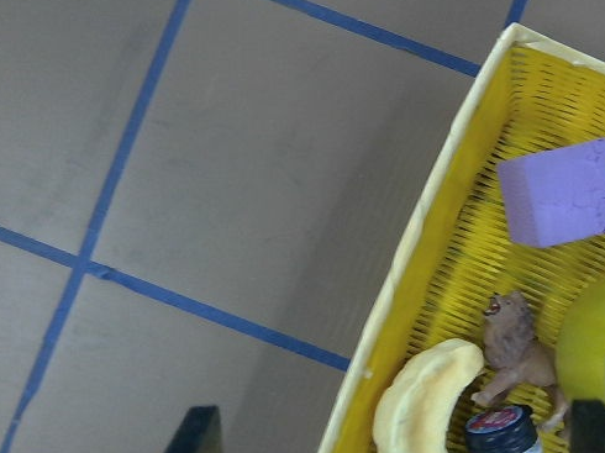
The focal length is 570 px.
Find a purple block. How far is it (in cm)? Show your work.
Location: (564, 195)
Opposite edges: (554, 149), (573, 240)
Apparent size = √((573 - 554)² + (240 - 149)²) = 93 px
Physical size ≈ 5.7 cm
Depth = focal length · physical size / apparent size = 570 · 5.7 / 93 = 34.9 cm
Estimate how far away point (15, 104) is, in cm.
42.5
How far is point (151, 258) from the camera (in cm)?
42.2
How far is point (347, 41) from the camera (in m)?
0.423
